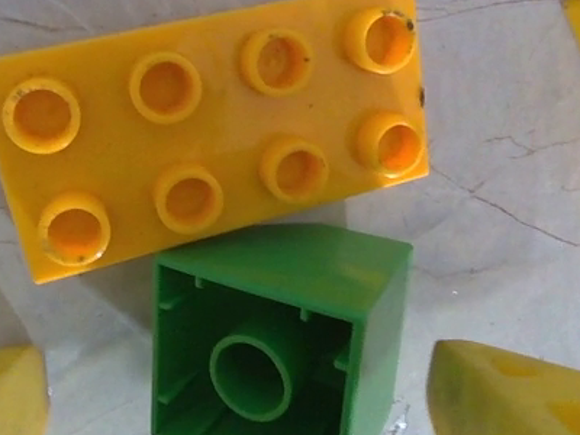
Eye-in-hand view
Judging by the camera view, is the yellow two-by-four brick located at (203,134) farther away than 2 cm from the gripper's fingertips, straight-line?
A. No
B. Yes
B
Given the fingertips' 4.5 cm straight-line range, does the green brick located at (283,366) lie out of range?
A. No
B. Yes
A
